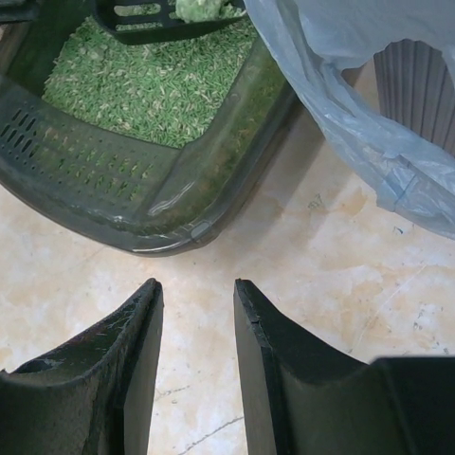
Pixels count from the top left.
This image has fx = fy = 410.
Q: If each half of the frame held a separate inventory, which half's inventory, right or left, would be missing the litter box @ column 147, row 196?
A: right
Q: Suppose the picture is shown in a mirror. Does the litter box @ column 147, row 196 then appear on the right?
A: yes
